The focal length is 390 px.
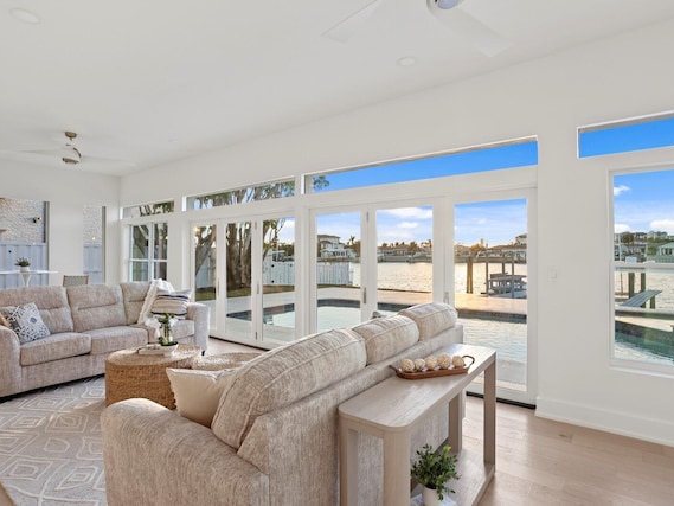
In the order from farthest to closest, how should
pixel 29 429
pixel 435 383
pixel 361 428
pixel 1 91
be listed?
pixel 1 91
pixel 29 429
pixel 435 383
pixel 361 428

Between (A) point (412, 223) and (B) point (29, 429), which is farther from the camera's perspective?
(A) point (412, 223)

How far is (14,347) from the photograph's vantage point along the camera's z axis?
3532 mm

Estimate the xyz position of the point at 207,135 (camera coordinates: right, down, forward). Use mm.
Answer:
(-1730, -1573, 5293)

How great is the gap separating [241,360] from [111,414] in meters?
1.53

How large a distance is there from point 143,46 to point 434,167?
2731 mm

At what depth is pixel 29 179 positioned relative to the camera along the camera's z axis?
22.3ft

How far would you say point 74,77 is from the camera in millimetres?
3588

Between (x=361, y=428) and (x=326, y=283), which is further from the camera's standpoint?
(x=326, y=283)

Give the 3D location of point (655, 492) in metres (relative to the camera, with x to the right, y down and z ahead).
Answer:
(1.80, 1.35, 2.22)

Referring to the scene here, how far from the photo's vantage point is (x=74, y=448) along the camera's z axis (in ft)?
8.96

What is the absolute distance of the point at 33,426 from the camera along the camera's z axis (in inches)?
121

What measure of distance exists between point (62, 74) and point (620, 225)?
4.87 metres

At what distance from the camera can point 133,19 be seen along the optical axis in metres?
2.71

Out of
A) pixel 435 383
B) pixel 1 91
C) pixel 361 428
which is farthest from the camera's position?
pixel 1 91

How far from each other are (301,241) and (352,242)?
703 mm

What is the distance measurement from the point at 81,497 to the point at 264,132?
4210 mm

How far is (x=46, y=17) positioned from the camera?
2.68m

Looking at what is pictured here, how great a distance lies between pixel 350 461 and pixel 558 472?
1.70 m

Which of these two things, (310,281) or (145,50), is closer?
(145,50)

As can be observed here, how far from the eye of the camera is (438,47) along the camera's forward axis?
3082 millimetres

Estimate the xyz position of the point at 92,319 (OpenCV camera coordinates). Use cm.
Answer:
(-279, 76, 453)

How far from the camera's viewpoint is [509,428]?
9.92ft
